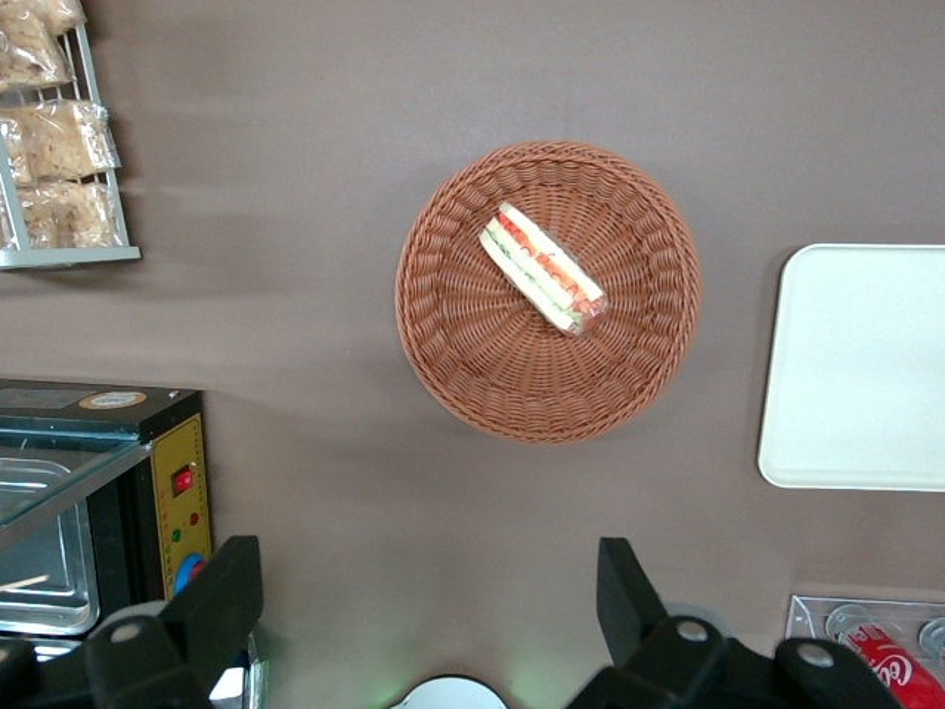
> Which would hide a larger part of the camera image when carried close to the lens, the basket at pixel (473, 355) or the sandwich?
the basket
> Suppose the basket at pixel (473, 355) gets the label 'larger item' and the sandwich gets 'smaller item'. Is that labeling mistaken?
no
